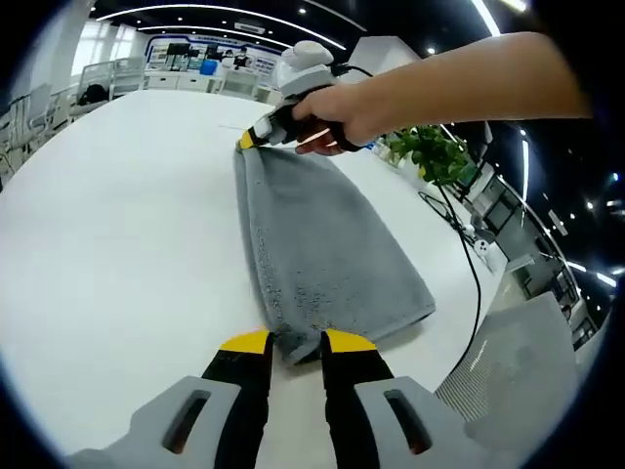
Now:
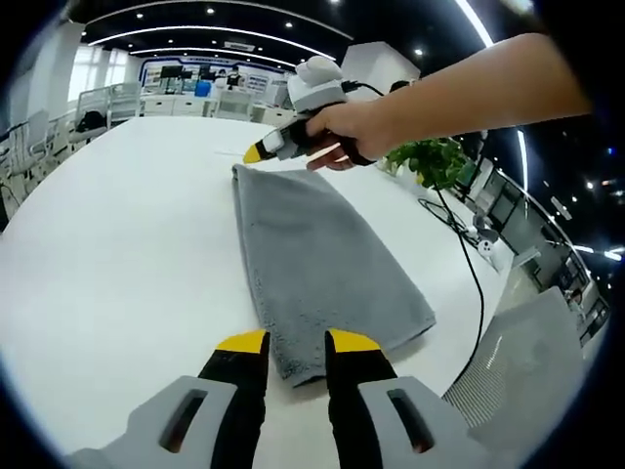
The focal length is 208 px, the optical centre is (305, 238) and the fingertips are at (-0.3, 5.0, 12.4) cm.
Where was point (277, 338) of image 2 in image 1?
[279, 312]
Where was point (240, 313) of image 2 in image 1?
[242, 295]
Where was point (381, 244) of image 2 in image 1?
[384, 227]
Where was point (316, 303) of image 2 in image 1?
[316, 277]
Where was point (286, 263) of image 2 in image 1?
[288, 237]
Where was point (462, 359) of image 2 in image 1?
[458, 351]
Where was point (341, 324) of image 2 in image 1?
[341, 301]
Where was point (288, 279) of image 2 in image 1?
[290, 254]
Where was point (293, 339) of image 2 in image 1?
[293, 311]
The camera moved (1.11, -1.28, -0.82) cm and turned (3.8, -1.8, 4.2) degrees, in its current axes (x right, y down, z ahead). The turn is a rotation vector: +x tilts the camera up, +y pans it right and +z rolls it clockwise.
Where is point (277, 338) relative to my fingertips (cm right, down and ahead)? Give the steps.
Same point in image 1: (279, 312)
Lens distortion: too large to triangulate
Estimated depth: about 13.6 cm
Right of the camera: about -2.0 cm
Down from the camera: about 7.2 cm
Offset = (right, down, depth) - fingertips = (-2.0, 7.2, 13.6) - (-0.3, 5.0, 12.4) = (-1.7, 2.2, 1.2) cm
Between the fingers? no
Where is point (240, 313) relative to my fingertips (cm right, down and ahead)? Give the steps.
Same point in image 1: (242, 295)
Lens distortion: too large to triangulate
Estimated depth: about 16.2 cm
Right of the camera: about -5.5 cm
Down from the camera: about 6.3 cm
Offset = (right, down, depth) - fingertips = (-5.5, 6.3, 16.2) - (-0.3, 5.0, 12.4) = (-5.2, 1.3, 3.8) cm
Between the fingers? no
